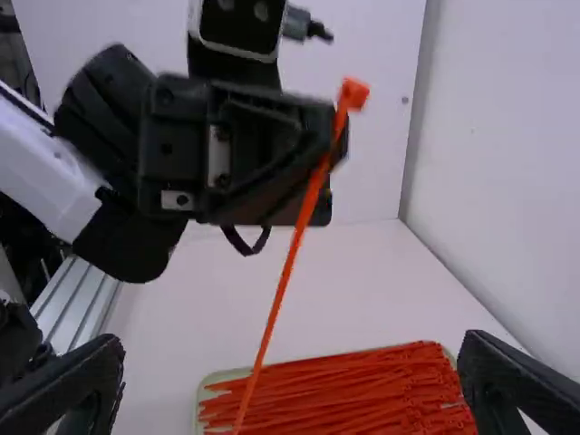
range to the surface at (469, 117)	26.8 in.
range to the surface at (460, 249)	28.9 in.
range to the surface at (555, 207)	20.3 in.
range to the surface at (333, 283)	27.5 in.
